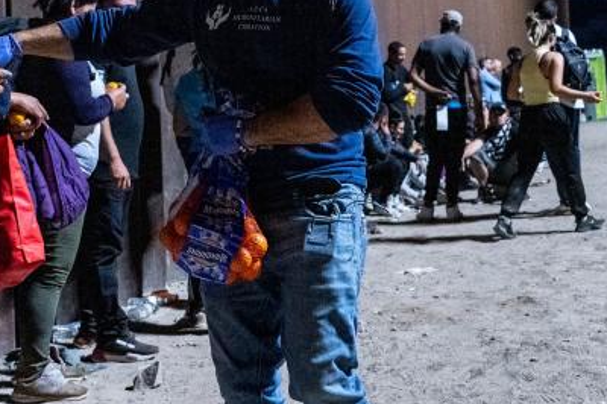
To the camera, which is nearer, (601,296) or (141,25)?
(141,25)

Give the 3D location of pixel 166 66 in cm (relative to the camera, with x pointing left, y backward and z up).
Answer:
(97, -656, 97)

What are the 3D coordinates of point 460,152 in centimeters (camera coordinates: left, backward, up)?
(-162, -947, 51)

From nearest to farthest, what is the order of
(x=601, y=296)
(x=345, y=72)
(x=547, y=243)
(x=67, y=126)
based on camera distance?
(x=345, y=72) → (x=67, y=126) → (x=601, y=296) → (x=547, y=243)

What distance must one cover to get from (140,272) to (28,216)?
9.93 ft

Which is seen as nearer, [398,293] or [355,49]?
[355,49]

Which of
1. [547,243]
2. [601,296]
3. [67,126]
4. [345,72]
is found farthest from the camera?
[547,243]

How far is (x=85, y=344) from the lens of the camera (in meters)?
5.08

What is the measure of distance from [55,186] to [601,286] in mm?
3768

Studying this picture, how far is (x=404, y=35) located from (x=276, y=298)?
1139 cm

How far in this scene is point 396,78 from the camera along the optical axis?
34.9 ft

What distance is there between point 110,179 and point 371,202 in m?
5.32

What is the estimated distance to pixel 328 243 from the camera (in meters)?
2.34

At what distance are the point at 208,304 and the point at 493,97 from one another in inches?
468

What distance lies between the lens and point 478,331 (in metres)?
5.23

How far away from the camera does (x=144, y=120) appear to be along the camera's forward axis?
250 inches

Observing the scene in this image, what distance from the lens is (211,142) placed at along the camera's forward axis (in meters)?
2.35

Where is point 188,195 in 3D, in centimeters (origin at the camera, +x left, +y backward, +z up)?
(29, -241, 2)

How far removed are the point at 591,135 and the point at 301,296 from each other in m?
23.3

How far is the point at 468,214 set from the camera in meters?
9.99

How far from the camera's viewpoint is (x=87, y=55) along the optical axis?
2.53 metres

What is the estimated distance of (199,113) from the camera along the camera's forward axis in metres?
2.43
